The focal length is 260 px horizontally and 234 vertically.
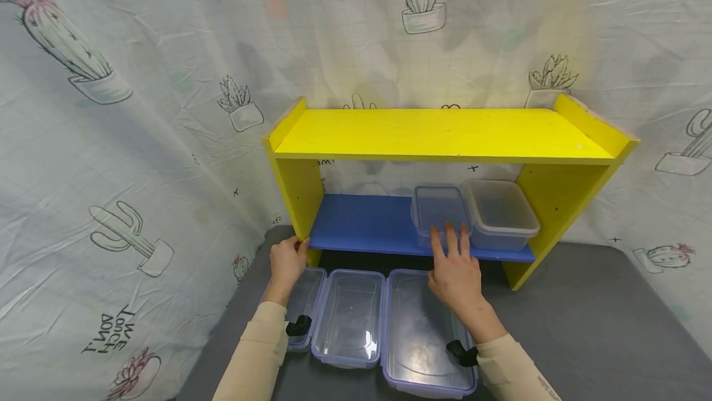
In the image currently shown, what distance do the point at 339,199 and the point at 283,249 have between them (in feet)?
0.801

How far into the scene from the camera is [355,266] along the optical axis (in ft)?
3.070

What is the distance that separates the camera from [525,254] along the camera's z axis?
1.754 ft

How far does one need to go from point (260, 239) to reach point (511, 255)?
658mm

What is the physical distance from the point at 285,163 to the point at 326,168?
0.764 ft

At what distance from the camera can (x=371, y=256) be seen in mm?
945

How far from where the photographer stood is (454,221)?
1.728 ft

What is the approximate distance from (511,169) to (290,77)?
1.774 feet

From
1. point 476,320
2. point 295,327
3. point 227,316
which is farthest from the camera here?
point 227,316

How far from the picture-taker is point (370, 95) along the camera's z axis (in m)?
0.525

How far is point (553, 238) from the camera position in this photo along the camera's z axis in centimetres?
48.4

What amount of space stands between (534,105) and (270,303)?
649mm

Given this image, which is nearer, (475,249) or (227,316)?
(475,249)

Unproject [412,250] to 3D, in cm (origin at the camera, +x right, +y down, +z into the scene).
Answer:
(11.8, 12.2, 57.5)

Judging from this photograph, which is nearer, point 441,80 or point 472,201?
point 441,80

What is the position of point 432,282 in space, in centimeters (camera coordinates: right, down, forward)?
(13.0, 16.3, 46.3)

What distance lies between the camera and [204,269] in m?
0.531

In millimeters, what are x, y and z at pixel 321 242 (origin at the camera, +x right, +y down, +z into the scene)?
(-87, 107, 596)

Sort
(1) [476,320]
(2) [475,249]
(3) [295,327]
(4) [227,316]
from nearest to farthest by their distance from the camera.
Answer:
(1) [476,320], (3) [295,327], (2) [475,249], (4) [227,316]

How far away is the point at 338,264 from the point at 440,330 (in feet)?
1.702

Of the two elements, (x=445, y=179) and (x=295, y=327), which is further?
(x=445, y=179)

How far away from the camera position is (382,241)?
0.593 metres

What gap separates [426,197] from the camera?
59.3 cm
